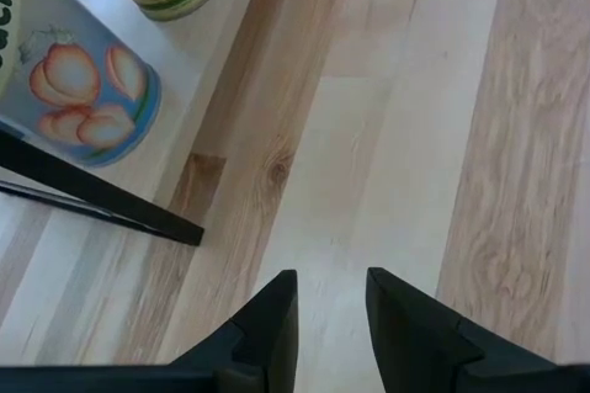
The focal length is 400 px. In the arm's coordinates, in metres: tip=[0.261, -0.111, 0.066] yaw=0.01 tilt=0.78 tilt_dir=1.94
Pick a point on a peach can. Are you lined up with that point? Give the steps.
Peach can: at (15, 48)
Spot straight below the gripper: (375, 321)
Gap right in the image ≈ -0.107 m
Gap up in the image ≈ 0.088 m
Image right, in the arm's axes = (cos(yaw), sin(yaw)) = (cos(0.01), sin(0.01)) = (1.000, 0.010)
Image up, in the arm's axes = (-sin(yaw), cos(yaw)) = (-0.010, 1.000)
Move = gap right * image right + gap up * image up = -0.107 * (1.000, 0.010) + 0.088 * (-0.010, 1.000) = (-0.108, 0.087) m
New position = tip + move = (0.261, -0.111) + (-0.108, 0.087) = (0.153, -0.024) m
Length of the move = sqrt((-0.108)^2 + 0.087^2) = 0.139 m
Lined up (within 0.02 m)? 0.139 >= 0.02, so no
